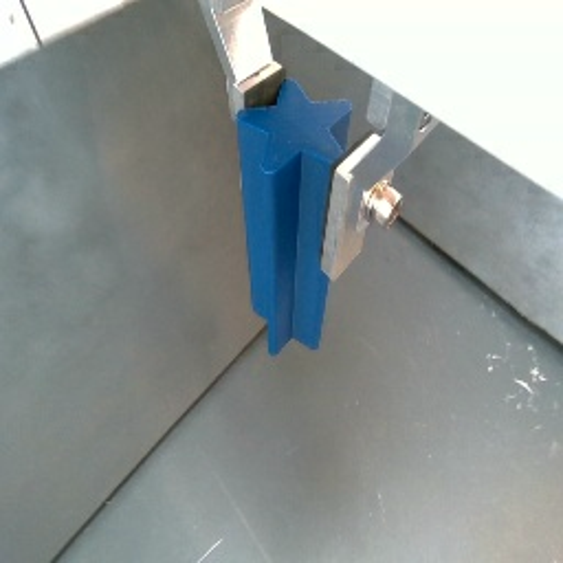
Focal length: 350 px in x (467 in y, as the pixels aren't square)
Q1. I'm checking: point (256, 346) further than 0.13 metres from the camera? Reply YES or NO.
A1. YES.

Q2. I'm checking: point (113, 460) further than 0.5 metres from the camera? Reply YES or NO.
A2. NO.

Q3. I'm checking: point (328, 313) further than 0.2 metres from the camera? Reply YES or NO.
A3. YES.

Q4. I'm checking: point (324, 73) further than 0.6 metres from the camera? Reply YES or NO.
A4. NO.

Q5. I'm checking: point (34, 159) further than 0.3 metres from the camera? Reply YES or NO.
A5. NO.

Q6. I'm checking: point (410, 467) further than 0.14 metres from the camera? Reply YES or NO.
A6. YES.

